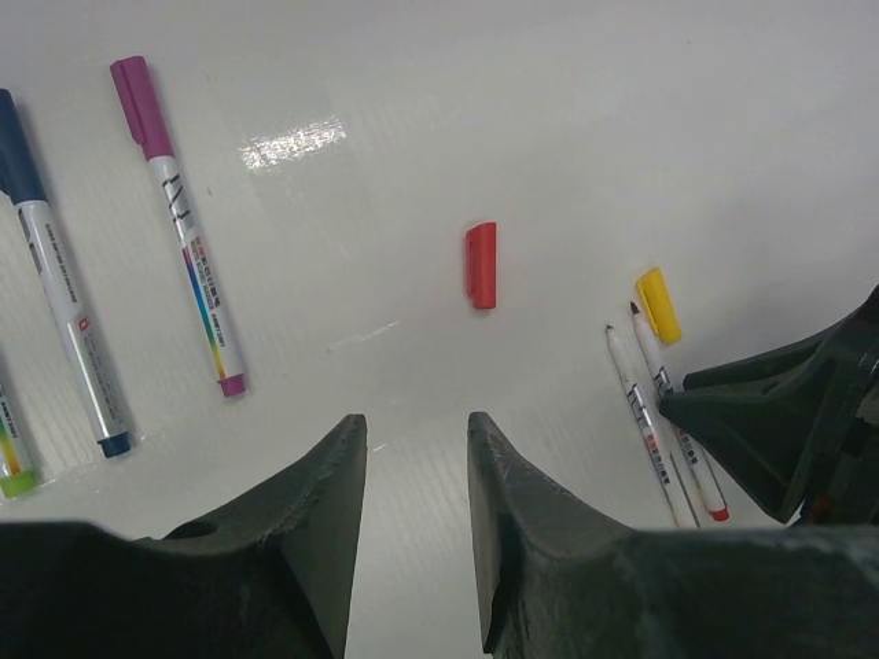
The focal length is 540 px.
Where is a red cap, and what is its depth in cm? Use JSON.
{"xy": [481, 236], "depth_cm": 25.6}
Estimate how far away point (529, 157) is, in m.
0.278
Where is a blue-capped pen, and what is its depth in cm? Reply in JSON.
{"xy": [19, 177], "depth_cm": 19.4}
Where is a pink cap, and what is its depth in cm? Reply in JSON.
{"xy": [135, 89], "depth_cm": 20.8}
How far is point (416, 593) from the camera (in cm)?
24.5
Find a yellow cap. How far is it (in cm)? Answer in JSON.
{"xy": [651, 284], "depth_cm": 29.3}
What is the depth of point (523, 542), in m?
0.069
